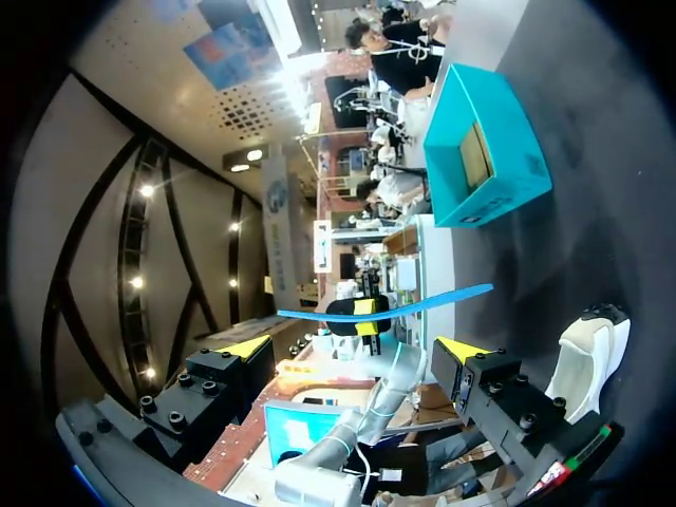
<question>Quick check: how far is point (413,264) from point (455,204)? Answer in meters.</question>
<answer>0.81 metres</answer>
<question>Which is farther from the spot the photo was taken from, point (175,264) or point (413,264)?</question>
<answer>point (175,264)</answer>
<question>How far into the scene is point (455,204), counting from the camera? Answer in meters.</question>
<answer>0.63 metres</answer>
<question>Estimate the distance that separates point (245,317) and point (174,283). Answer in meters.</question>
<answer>2.96 metres</answer>
